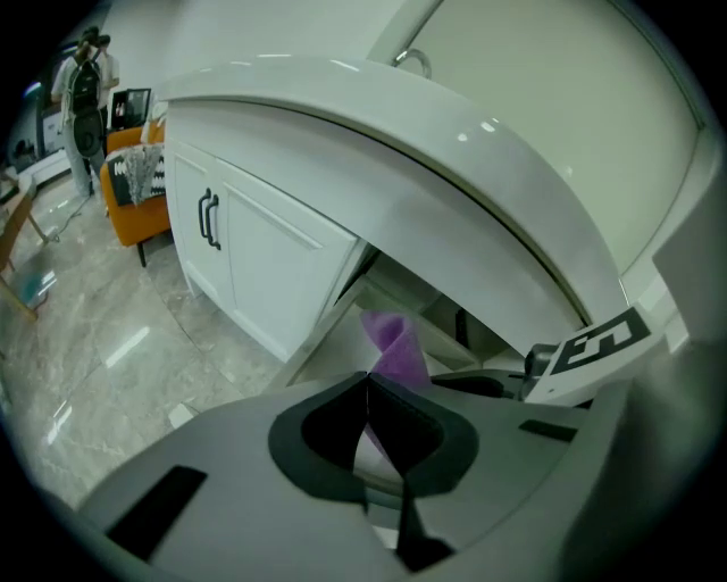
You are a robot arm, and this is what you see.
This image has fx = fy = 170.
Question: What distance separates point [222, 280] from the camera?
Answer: roughly 37.0 centimetres

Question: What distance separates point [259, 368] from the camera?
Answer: roughly 56.1 centimetres

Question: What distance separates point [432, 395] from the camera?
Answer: roughly 6.8 centimetres

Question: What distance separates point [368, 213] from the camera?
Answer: roughly 15.9 centimetres

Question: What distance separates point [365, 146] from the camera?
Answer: roughly 12.3 centimetres

